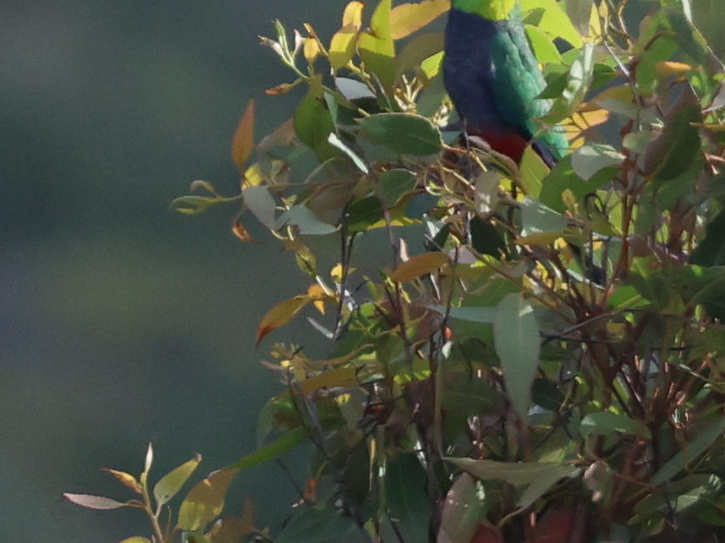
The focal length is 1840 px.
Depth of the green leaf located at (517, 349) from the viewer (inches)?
Estimated at 44.9 inches.

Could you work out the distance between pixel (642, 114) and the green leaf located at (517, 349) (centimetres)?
About 18.2 centimetres apart.

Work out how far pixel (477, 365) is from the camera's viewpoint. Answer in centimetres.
Its depth is about 123.2 centimetres.

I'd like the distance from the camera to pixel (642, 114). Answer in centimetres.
120.8 centimetres.

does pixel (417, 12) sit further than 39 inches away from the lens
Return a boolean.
True

